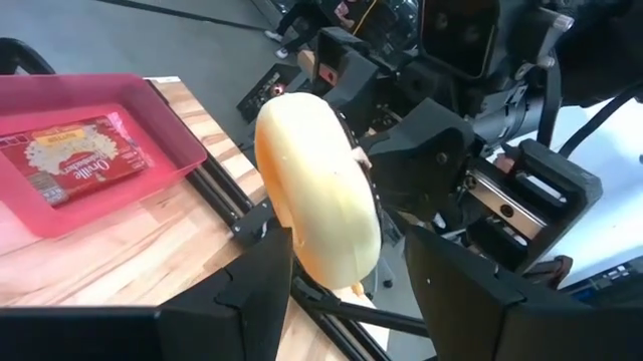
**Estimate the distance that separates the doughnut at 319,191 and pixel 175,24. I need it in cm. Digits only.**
314

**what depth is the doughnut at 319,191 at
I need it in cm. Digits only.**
11

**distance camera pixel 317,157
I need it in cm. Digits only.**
11

